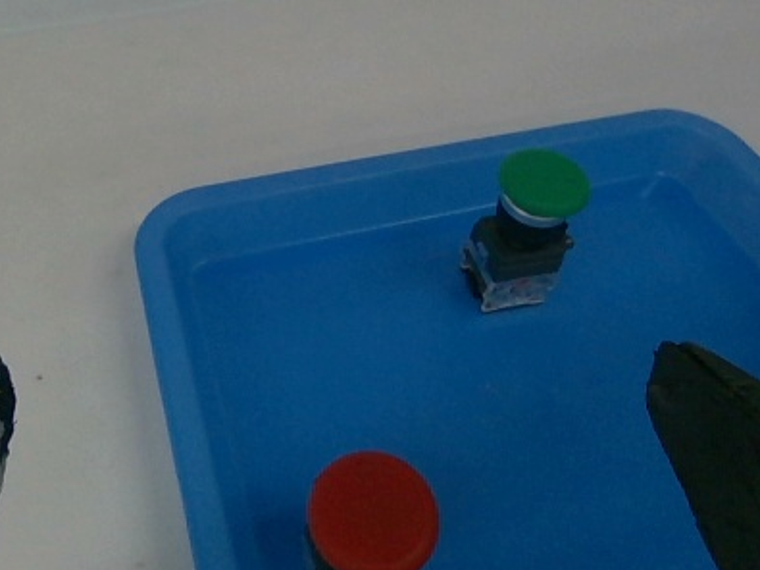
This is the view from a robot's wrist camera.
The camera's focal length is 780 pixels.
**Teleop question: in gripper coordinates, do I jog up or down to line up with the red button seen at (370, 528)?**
Down

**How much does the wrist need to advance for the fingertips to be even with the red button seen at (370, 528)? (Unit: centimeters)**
6.8 centimeters

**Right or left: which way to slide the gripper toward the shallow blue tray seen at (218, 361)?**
Left

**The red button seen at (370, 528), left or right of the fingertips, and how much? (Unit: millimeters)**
Right by 18 millimeters

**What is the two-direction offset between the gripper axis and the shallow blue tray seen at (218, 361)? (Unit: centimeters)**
Left by 3.2 centimeters; down by 16.1 centimeters

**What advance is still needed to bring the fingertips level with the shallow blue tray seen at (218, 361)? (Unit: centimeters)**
18.5 centimeters

